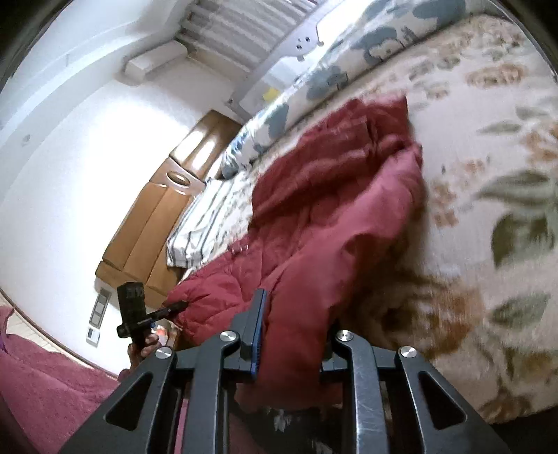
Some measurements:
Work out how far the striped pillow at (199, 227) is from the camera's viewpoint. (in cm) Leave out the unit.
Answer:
124
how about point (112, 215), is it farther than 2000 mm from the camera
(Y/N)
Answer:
N.
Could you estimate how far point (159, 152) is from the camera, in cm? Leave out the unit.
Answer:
139
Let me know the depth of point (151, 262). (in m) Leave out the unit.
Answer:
1.17
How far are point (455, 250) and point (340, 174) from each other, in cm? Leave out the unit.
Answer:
23
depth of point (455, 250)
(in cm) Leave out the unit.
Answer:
17
